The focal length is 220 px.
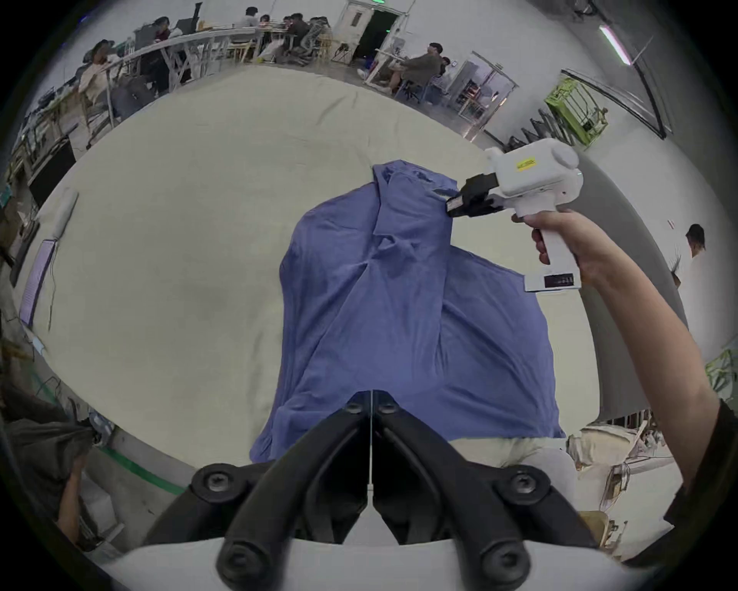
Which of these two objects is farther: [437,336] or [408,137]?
[408,137]

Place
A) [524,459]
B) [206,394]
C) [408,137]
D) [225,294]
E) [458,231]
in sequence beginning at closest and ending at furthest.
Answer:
[206,394] → [225,294] → [524,459] → [458,231] → [408,137]

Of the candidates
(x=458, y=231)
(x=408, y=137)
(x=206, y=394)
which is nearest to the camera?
(x=206, y=394)

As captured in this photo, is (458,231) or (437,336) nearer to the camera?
(437,336)

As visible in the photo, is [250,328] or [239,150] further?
[239,150]

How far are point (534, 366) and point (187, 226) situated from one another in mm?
655

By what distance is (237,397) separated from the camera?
17.6 centimetres

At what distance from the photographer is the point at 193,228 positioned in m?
0.223

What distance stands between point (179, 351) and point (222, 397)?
6.8 centimetres

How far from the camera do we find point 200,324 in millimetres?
188

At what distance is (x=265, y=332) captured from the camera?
0.215 meters

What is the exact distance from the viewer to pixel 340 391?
21.0 centimetres

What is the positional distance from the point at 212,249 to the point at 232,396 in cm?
17.7

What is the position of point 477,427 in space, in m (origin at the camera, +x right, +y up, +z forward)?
(0.160, -0.194, 0.260)

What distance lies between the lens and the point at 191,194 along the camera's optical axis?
0.239 m

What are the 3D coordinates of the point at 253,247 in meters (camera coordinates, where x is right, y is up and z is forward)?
(-0.147, 0.061, 0.249)

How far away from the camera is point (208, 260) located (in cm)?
21.8

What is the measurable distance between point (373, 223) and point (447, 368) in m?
0.246

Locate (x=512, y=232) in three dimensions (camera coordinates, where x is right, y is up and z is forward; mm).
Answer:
(459, 201, 585)

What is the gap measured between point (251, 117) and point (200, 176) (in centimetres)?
26.2

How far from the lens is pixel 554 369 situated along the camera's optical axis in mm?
402

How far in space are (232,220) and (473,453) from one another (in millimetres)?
471

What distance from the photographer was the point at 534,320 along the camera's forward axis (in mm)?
423
